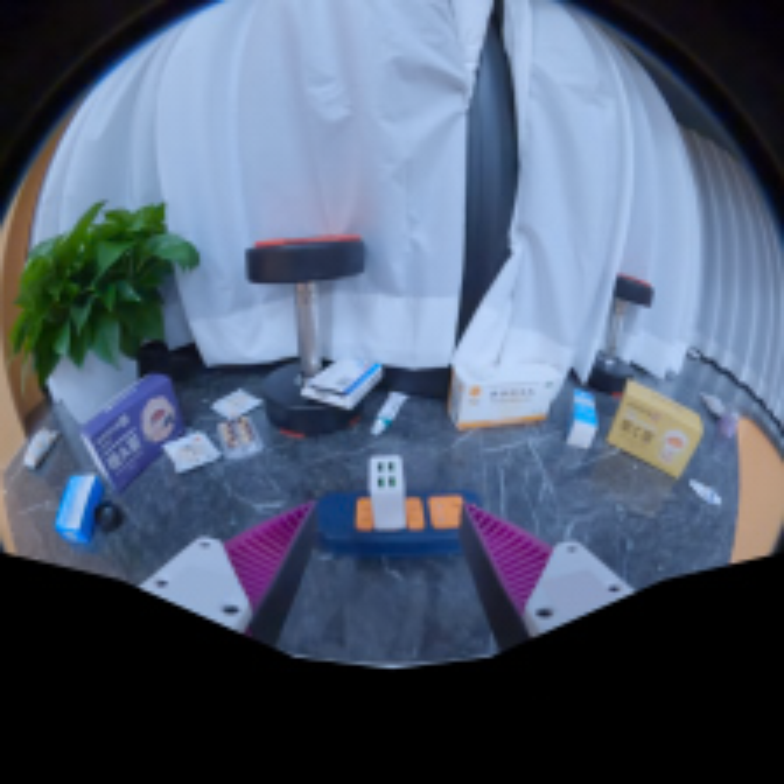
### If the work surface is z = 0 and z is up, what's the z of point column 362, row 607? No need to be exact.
0.00 metres.

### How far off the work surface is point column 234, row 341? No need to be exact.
0.10 metres.

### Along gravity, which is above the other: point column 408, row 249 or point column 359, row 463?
Point column 408, row 249.

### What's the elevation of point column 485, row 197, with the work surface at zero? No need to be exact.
0.34 metres.

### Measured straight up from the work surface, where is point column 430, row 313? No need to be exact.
0.16 metres.

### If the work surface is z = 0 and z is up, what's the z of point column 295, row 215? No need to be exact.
0.30 metres.

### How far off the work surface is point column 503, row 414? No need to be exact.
0.02 metres.

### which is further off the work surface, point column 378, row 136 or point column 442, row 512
Point column 378, row 136.

